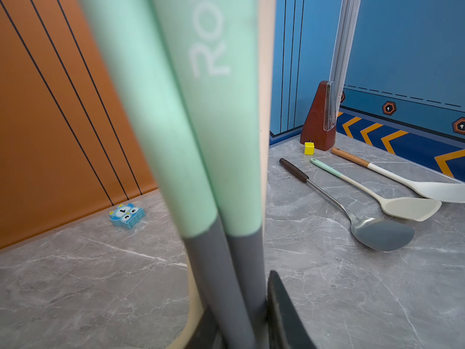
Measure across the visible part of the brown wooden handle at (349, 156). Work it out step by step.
Actual size ~ 11.7 cm
Endpoints: (332, 149), (368, 164)
Size in pixels = sqrt((368 - 332)**2 + (164 - 149)**2) = 39 px
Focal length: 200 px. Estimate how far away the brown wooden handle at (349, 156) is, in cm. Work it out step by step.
Depth = focal length * actual size / size in pixels = 200 * 11.7 / 39 = 60.0 cm
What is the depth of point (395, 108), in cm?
66.8
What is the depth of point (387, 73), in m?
0.65
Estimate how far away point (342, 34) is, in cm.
70.2
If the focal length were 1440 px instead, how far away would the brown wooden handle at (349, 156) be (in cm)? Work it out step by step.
Depth = focal length * actual size / size in pixels = 1440 * 11.7 / 39 = 432.0 cm
